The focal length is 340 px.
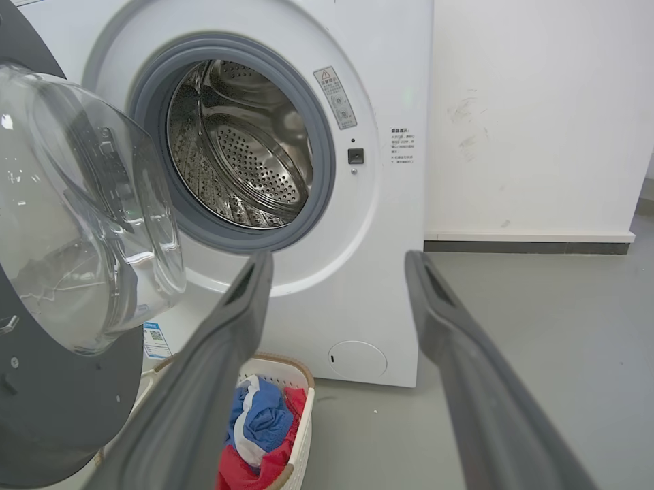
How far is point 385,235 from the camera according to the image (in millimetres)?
507

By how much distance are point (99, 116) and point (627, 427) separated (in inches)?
35.53

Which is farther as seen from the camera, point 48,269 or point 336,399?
point 336,399

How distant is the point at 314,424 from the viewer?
2.115ft

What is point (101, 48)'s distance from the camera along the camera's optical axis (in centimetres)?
47.7

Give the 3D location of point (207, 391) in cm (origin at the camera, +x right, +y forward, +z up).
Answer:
(-2.5, 7.1, -3.1)

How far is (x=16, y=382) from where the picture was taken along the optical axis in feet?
0.662

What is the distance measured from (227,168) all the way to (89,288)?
712 millimetres

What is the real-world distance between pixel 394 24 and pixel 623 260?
1.089 m

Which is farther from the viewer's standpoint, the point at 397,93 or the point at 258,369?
the point at 258,369

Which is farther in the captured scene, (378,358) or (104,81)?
(378,358)

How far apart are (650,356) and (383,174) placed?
0.738 meters

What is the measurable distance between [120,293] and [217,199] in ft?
1.938

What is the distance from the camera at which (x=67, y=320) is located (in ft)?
0.841

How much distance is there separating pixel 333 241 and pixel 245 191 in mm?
496

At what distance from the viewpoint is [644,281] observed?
90.4 cm

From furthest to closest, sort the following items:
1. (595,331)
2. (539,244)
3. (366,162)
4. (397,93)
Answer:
(539,244), (595,331), (366,162), (397,93)

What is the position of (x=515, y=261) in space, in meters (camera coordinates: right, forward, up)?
(0.601, 1.056, -0.053)

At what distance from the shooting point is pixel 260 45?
437mm

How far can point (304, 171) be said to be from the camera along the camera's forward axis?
2.866 ft

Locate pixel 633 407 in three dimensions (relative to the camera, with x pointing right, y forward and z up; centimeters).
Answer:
(57.3, 59.6, -30.5)

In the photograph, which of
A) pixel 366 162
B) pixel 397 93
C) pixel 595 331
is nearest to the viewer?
pixel 397 93

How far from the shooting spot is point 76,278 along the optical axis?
265mm
